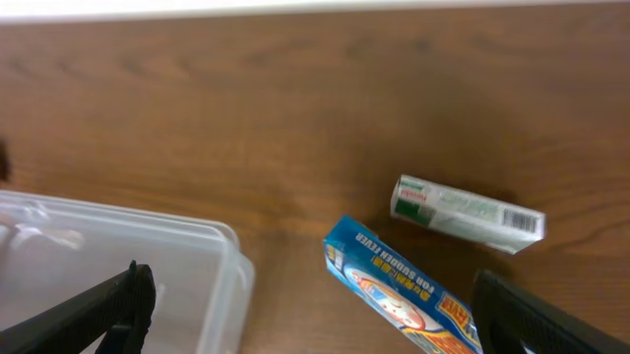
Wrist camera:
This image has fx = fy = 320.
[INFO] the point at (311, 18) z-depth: 470 millimeters
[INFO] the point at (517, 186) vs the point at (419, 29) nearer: the point at (517, 186)
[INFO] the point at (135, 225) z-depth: 356 millimeters
